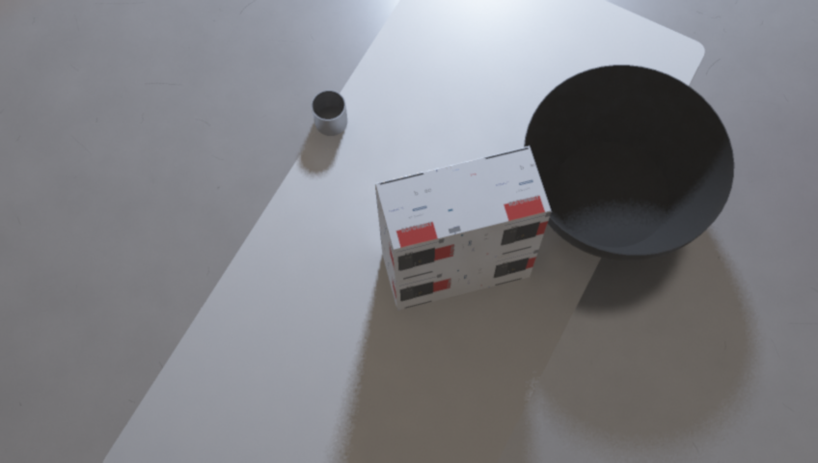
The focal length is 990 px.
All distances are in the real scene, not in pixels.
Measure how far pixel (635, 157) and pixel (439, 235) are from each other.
0.31 metres
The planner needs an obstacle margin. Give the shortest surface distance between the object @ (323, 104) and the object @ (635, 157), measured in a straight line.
0.19 metres
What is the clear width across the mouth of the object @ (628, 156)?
0.20 metres
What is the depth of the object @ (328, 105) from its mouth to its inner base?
0.03 metres
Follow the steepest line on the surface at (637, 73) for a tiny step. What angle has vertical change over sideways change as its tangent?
83 degrees
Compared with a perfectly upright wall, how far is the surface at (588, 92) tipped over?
19 degrees
